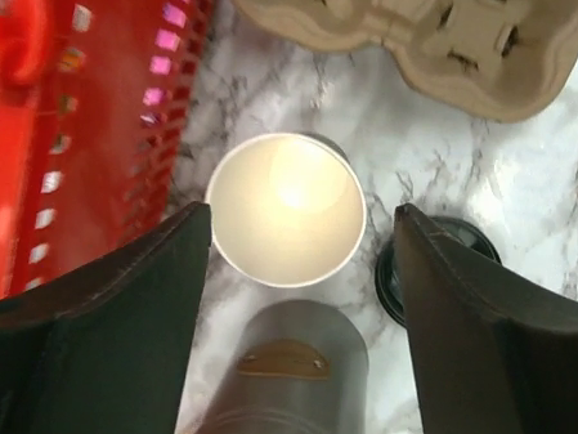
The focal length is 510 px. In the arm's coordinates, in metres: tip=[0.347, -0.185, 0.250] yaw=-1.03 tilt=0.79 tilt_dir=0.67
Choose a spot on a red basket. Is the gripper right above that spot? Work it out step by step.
Red basket: at (89, 63)
Going straight down, the gripper lands at: (340, 164)
Error right in the image ≈ -0.093 m
Error up in the image ≈ 0.049 m
Image right, in the arm's axes = (cos(yaw), sin(yaw)) = (cos(-1.03), sin(-1.03)) = (0.515, -0.857)
Image up, in the arm's axes = (-sin(yaw), cos(yaw)) = (0.857, 0.515)
Move = error right · image right + error up · image up = -0.093 · (0.515, -0.857) + 0.049 · (0.857, 0.515) = (-0.006, 0.105) m
Target = tip + move = (0.347, -0.185) + (-0.006, 0.105) = (0.341, -0.080) m
Distance to move = √((-0.006)² + 0.105²) = 0.105 m
Lined up (within 0.02 m)? 0.105 ≥ 0.02, so no
